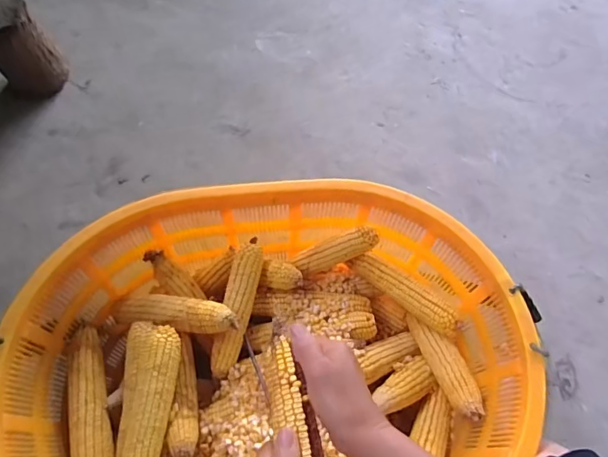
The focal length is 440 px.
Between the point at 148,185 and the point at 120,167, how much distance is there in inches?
3.13

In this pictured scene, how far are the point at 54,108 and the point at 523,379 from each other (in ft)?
3.972

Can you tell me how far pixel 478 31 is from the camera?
144.0cm

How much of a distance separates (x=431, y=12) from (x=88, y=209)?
124.9 centimetres

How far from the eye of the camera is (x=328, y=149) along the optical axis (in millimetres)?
1118

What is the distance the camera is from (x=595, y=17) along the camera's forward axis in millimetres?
1460

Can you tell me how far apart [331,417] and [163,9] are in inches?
55.32

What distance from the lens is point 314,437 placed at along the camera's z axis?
369 mm

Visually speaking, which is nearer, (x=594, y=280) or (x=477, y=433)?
(x=477, y=433)

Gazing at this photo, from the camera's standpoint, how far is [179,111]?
121.0 cm

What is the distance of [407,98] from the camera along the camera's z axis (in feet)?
4.045

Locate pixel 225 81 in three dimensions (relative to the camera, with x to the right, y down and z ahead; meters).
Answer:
(-0.222, -0.417, 1.245)

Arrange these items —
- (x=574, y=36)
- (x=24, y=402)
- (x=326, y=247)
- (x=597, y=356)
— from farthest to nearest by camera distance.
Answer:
(x=574, y=36) → (x=597, y=356) → (x=326, y=247) → (x=24, y=402)

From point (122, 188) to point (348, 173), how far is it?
21.37 inches

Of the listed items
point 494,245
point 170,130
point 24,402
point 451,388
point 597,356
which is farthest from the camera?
point 170,130

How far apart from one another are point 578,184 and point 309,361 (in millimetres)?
1009

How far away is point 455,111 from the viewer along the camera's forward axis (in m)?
1.226

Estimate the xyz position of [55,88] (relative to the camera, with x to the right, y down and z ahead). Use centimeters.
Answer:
(-66.7, -37.6, 117.2)

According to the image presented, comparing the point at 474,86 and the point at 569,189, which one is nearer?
the point at 569,189

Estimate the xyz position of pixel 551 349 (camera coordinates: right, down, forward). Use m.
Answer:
(0.505, 0.246, 0.889)

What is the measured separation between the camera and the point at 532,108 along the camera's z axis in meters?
1.238

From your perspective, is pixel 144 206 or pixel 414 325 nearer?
pixel 144 206

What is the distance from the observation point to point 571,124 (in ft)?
3.974
